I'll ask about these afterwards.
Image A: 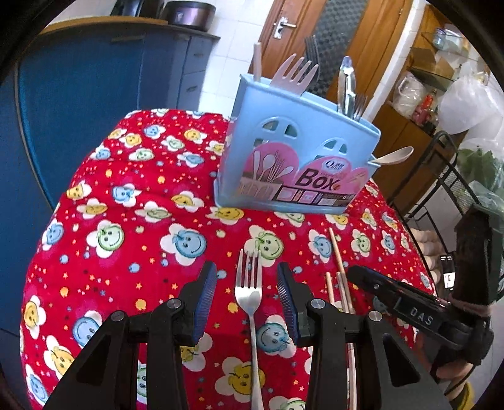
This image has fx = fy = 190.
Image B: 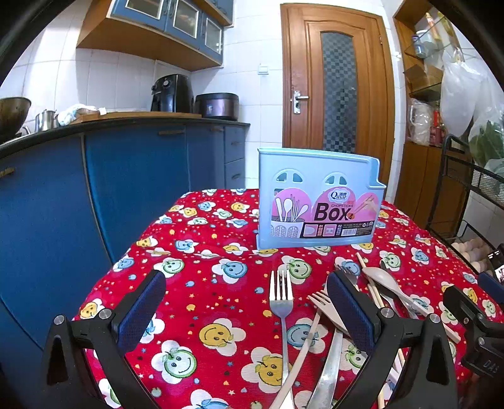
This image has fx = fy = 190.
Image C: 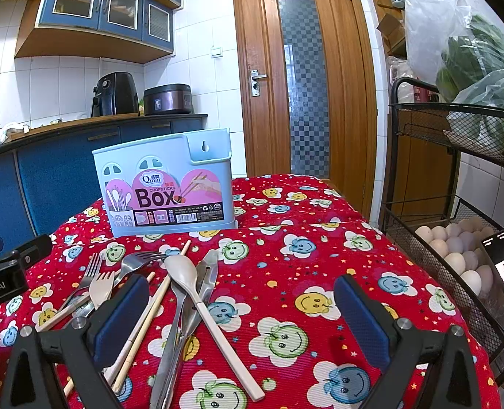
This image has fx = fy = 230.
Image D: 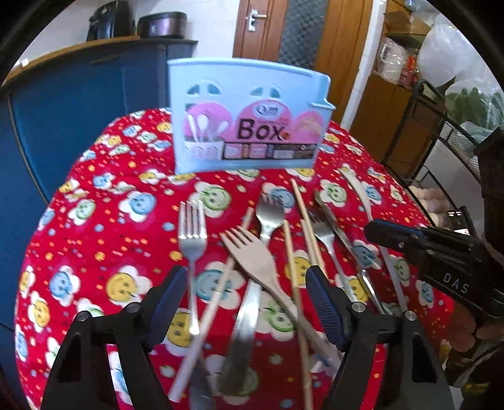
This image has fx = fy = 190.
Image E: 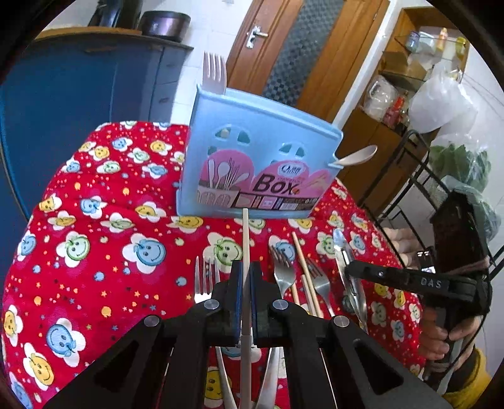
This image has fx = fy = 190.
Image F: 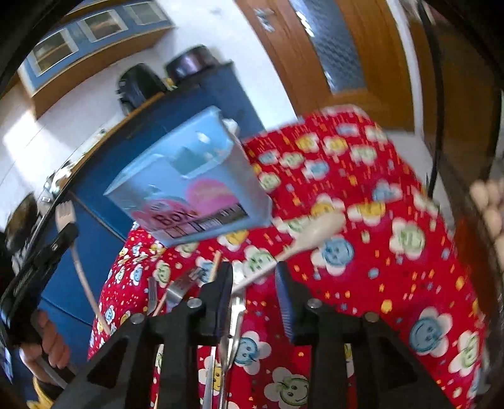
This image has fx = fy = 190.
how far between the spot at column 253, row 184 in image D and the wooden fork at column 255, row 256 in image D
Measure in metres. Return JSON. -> {"value_m": 0.092}
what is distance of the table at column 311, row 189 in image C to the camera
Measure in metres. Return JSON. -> {"value_m": 0.422}
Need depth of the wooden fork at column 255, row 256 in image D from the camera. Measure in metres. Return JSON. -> {"value_m": 0.145}
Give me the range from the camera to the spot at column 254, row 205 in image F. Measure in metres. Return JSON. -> {"value_m": 0.215}
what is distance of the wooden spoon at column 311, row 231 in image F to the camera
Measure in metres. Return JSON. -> {"value_m": 0.178}
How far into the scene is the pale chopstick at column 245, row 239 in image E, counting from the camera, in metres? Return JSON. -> {"value_m": 0.144}
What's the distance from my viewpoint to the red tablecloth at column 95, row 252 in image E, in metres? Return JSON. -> {"value_m": 0.131}
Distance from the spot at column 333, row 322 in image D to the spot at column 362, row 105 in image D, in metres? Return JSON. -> {"value_m": 1.388}
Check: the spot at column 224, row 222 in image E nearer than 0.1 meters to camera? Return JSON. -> {"value": false}
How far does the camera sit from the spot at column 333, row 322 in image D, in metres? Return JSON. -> {"value_m": 0.074}
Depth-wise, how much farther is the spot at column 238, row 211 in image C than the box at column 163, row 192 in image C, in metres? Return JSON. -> {"value_m": 0.117}
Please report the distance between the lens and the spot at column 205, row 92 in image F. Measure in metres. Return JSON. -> {"value_m": 0.898}
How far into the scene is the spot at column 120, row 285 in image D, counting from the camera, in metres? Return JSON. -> {"value_m": 0.123}
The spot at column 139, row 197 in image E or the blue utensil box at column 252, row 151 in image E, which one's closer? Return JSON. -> {"value": "blue utensil box at column 252, row 151 in image E"}
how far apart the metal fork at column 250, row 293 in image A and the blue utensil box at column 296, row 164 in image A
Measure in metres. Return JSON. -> {"value_m": 0.124}
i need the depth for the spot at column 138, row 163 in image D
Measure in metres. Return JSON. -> {"value_m": 0.240}
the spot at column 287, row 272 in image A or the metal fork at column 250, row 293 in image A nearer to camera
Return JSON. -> {"value": "spot at column 287, row 272 in image A"}
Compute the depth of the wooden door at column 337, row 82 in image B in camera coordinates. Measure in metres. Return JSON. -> {"value_m": 1.048}
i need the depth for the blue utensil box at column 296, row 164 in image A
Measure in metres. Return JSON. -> {"value_m": 0.175}
